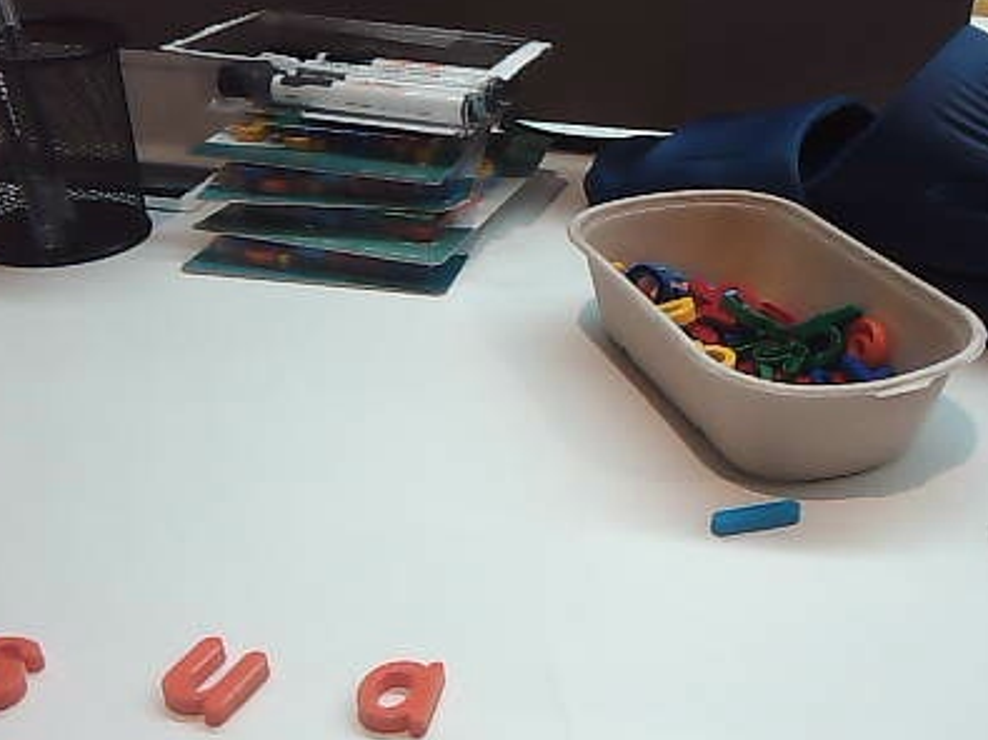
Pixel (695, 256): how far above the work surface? Its height is 2.1 cm.
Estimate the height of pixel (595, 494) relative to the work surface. It's 0.0 cm up.
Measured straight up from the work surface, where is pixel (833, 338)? Its height is 1.9 cm.
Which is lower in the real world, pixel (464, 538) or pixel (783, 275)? It's pixel (464, 538).
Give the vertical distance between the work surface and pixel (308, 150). Its height is 4.4 cm.
